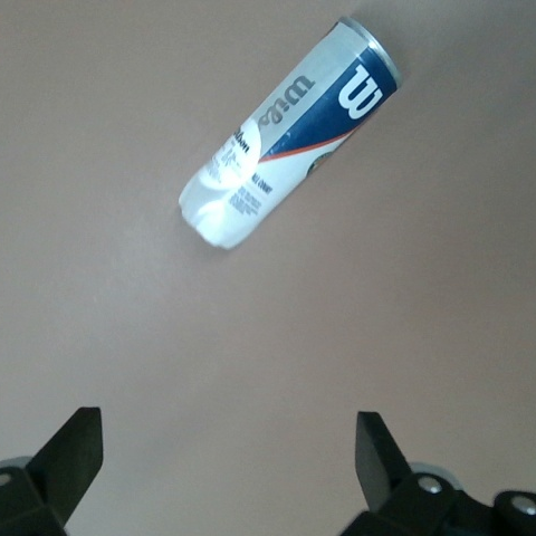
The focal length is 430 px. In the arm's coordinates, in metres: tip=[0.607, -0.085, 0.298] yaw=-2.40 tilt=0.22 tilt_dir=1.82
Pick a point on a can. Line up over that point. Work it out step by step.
Can: pixel (346, 77)
Spot straight below the gripper: (276, 252)
Error right in the picture ≈ 0.060 m
Error up in the picture ≈ 0.157 m
Picture right, in the arm's axes = (cos(yaw), sin(yaw)) = (cos(-2.40), sin(-2.40)) = (-0.737, -0.675)
Picture up, in the arm's axes = (-sin(yaw), cos(yaw)) = (0.675, -0.737)
Move = error right × picture right + error up × picture up = 0.060 × (-0.737, -0.675) + 0.157 × (0.675, -0.737) = (0.062, -0.156) m
Goal = tip + move = (0.607, -0.085) + (0.062, -0.156) = (0.669, -0.241) m
Distance to move = √(0.062² + (-0.156)²) = 0.168 m
Lined up before moving (within 0.02 m)? 0.168 ≥ 0.02, so no
